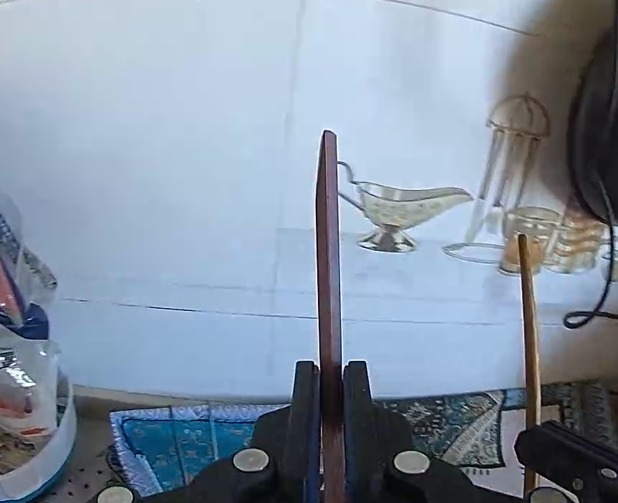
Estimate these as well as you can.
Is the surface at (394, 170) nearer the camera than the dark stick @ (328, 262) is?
no

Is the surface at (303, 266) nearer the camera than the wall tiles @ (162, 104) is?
no

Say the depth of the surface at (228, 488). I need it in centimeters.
Looks like 7.1 centimeters.

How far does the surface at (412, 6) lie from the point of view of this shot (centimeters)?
That's 29.2 centimeters.

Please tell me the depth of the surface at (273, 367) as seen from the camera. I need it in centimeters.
Looks like 45.9 centimeters.

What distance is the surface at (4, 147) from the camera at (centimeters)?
Maybe 32.3 centimeters.

